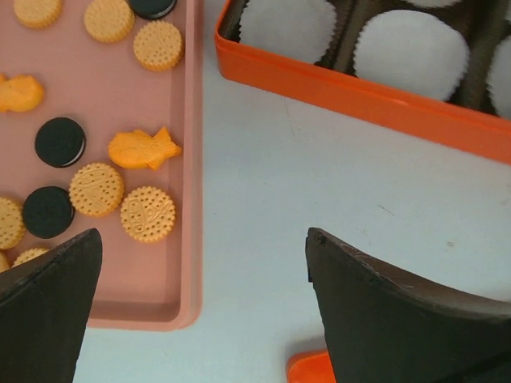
the orange box @ x=380, y=101 sideways correction:
6 inches right.
axial distance tip to the pink tray @ x=190, y=121:
6 inches.
the orange box @ x=380, y=101 forward separation from the gripper tips along the tool axis:
6 inches.
